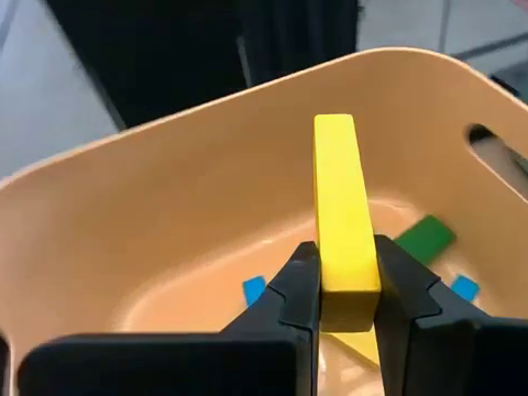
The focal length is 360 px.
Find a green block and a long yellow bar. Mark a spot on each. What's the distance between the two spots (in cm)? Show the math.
Green block: at (426, 235), depth ≈ 24.4 cm
Long yellow bar: at (338, 188), depth ≈ 10.9 cm
Gap in the image plane ≈ 8.1 cm
Depth gap = 24.4 - 10.9 = 13.5 cm
Distance = sqrt(gap in the image plane^2 + depth gap^2) = sqrt(8.1^2 + 13.5^2) = 15.7 cm
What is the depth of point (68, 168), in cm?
18.3
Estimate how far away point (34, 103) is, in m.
1.86
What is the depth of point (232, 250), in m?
0.27
